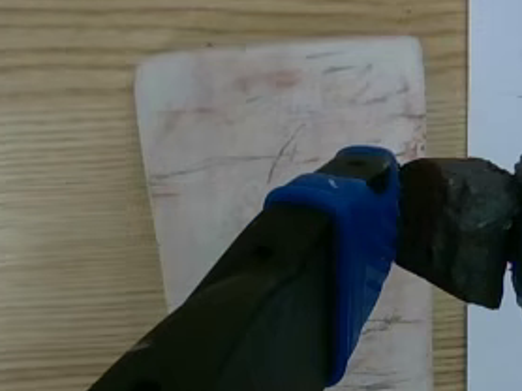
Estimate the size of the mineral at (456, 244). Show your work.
Actual size: about 2.7 cm
Edge pixels: (454, 296), (460, 159)
Size in the image = sqrt((460 - 454)^2 + (296 - 159)^2) = 137 px
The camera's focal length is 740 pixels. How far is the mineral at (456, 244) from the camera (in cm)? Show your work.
Distance = focal length * actual size / size in the image = 740 * 2.7 / 137 = 14.6 cm
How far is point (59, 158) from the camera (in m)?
0.171
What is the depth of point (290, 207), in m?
0.120
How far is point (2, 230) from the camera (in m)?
0.175
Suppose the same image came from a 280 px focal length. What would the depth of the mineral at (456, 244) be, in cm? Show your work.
Distance = focal length * actual size / size in the image = 280 * 2.7 / 137 = 5.5 cm
